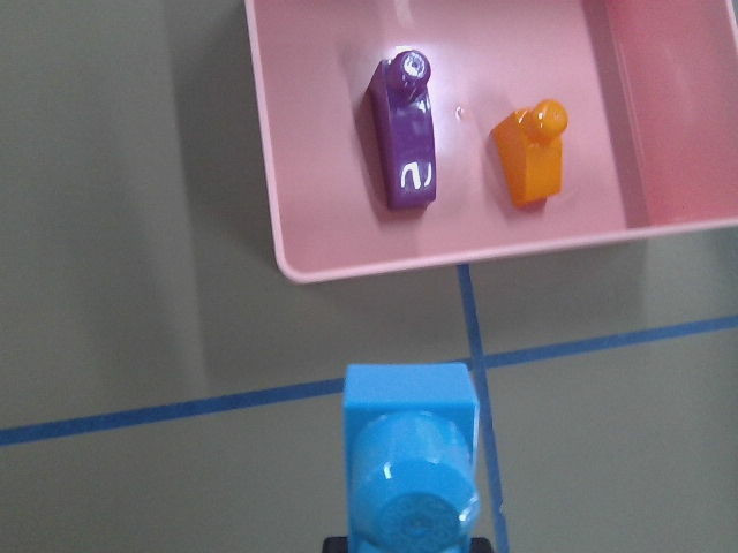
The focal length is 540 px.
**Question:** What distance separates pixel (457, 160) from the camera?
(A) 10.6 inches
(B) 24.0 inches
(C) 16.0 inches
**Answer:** (C)

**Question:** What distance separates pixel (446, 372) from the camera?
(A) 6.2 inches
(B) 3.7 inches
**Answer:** (A)

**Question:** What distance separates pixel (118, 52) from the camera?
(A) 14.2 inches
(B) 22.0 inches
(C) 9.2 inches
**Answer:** (A)

